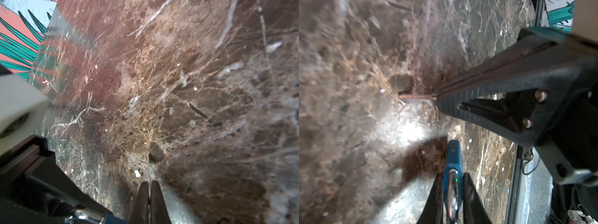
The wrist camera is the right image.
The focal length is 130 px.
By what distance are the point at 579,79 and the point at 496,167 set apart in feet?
0.55

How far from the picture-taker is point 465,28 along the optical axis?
129mm

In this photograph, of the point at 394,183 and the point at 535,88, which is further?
the point at 394,183

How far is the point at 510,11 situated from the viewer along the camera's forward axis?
19.8 centimetres

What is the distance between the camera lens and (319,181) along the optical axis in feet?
0.22

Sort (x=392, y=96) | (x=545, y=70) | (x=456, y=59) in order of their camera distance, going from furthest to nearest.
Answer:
1. (x=456, y=59)
2. (x=392, y=96)
3. (x=545, y=70)

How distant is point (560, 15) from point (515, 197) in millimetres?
491

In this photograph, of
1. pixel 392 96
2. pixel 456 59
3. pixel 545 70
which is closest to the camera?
pixel 545 70

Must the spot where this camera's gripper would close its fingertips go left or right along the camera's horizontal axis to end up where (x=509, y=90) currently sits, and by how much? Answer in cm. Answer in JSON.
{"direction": "right", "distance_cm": 3.3}

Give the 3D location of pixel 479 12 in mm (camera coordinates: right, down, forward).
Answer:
(37, -110, 144)

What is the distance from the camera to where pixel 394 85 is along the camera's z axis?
86mm

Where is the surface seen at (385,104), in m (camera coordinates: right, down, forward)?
(-0.041, -0.005, 0.083)

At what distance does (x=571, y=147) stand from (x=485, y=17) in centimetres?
15.6

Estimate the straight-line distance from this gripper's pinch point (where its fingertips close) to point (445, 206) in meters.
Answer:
0.03

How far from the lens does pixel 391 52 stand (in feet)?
0.27

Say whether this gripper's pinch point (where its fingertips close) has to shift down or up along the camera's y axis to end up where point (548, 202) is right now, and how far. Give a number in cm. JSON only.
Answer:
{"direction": "down", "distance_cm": 29.6}

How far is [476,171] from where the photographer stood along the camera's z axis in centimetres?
15.8

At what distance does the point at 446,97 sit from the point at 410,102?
0.096 ft

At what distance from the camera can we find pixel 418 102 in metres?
0.10

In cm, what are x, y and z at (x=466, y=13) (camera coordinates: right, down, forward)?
(2.0, -9.8, 13.0)

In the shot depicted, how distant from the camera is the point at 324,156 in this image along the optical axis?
0.07m

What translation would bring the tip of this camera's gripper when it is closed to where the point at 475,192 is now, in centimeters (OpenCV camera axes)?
(1.3, -0.6, -2.4)

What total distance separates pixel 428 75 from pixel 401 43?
28 millimetres

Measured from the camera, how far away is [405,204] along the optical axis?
0.10 meters

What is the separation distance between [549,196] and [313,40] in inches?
29.29

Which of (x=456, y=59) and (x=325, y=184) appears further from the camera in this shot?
(x=456, y=59)
